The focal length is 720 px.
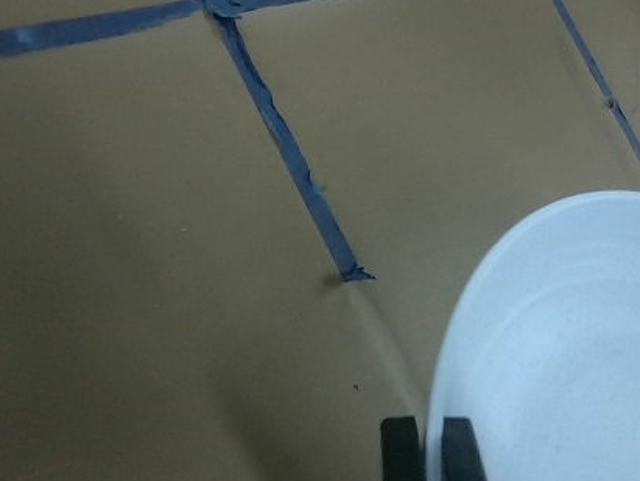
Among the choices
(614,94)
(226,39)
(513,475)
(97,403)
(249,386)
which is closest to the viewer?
(513,475)

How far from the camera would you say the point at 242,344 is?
0.256 meters

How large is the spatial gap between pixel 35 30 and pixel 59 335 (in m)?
0.106

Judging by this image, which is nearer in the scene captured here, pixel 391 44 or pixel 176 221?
pixel 176 221

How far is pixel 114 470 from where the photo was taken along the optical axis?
8.73 inches

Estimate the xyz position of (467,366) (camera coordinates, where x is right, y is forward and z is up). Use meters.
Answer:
(0.036, 0.175, -0.031)

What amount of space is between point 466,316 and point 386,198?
143 mm

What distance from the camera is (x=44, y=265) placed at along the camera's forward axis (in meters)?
0.230

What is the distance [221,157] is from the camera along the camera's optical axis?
0.275 m

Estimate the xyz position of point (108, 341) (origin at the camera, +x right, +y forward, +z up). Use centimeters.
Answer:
(-6.6, 23.2, -3.1)

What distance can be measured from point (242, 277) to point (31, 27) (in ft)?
0.369

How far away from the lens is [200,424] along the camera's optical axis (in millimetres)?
239

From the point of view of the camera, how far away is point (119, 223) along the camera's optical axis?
246 mm

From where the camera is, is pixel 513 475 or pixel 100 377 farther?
pixel 100 377

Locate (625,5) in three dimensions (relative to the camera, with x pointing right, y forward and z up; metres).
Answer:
(0.213, 0.485, 0.164)

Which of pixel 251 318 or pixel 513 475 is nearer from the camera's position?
pixel 513 475

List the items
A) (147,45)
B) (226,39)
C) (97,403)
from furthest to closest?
(226,39)
(147,45)
(97,403)

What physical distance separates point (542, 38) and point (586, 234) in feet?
0.833

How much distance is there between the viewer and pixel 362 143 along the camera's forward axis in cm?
31.5

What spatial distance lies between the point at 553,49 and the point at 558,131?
59 millimetres

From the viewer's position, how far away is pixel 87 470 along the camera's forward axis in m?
0.218

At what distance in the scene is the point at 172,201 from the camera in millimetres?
258

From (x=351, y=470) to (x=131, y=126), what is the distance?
0.145m
